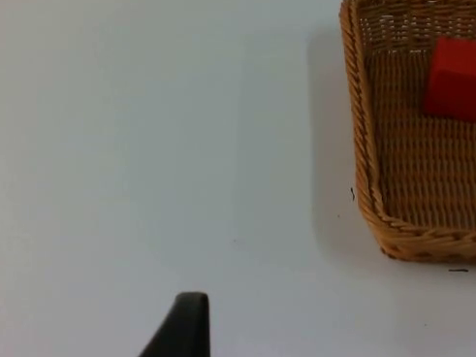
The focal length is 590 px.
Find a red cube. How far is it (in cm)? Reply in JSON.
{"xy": [465, 65], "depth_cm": 50.1}
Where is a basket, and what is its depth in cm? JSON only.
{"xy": [446, 184], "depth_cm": 48.9}
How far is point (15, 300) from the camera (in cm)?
44.2
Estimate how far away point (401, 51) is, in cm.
59.9
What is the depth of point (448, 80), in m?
0.501
